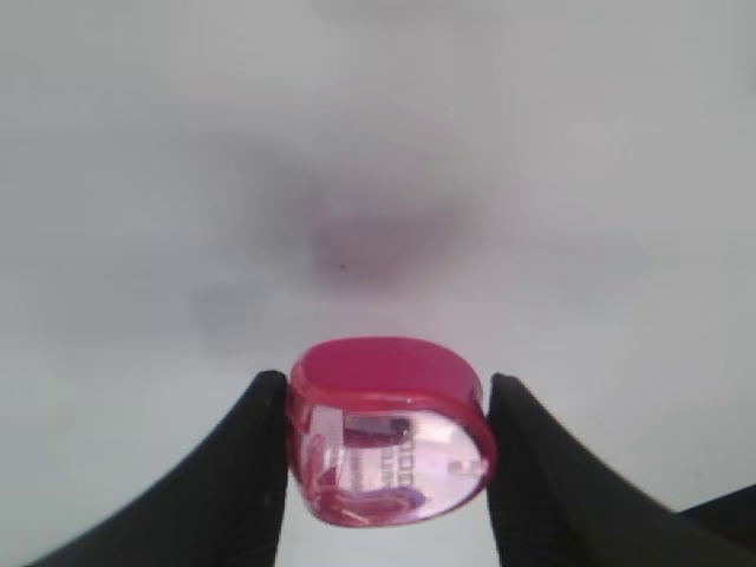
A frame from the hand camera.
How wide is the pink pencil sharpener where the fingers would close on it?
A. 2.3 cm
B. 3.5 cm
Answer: B
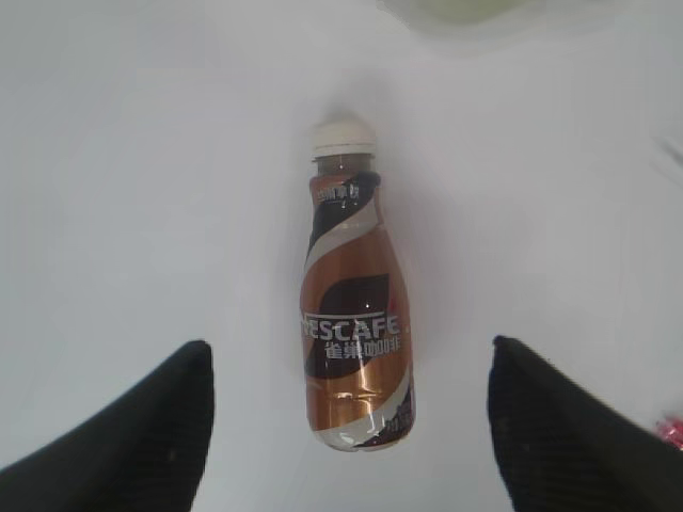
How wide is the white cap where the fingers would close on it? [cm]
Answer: 1.8 cm.
